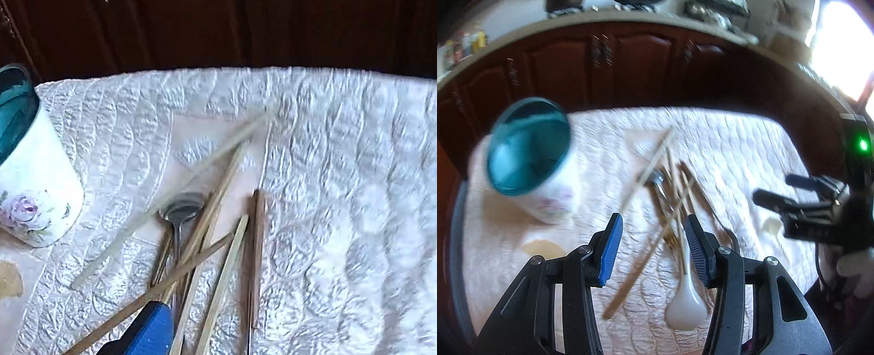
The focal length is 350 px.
Operator: Can you tell how far the metal spoon @ (x=180, y=217) is from the camera in cm?
Robot: about 28.8 cm
Operator: farther from camera: the white floral utensil cup @ (x=18, y=178) than the point at (x=194, y=178)?
Robot: no
Operator: Distance from camera to the point at (x=258, y=305): does it exceed 40 cm?
Robot: no
Operator: What is the distance between the camera and the point at (x=51, y=343) in cm?
Robot: about 24.5 cm
